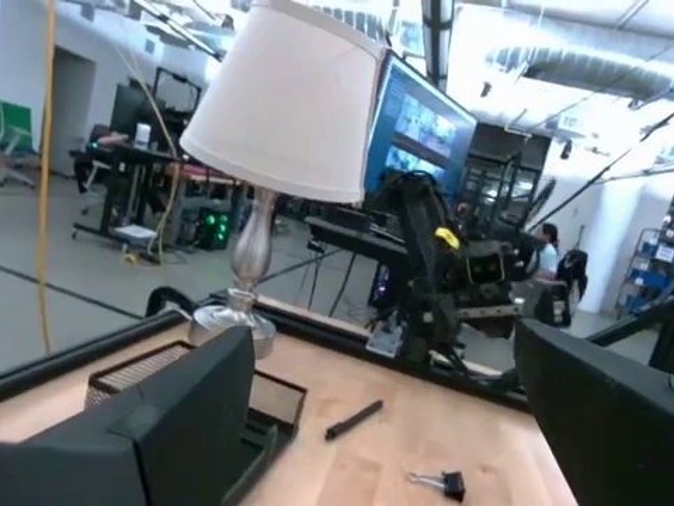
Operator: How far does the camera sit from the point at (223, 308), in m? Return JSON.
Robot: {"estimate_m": 0.688}
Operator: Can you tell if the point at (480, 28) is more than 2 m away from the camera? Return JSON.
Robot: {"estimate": true}
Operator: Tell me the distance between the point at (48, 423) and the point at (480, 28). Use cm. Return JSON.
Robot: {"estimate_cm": 487.1}
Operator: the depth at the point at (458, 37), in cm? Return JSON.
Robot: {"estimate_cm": 453.2}
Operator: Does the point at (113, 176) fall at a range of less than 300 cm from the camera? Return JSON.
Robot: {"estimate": false}
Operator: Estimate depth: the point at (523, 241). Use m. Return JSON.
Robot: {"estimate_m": 0.632}
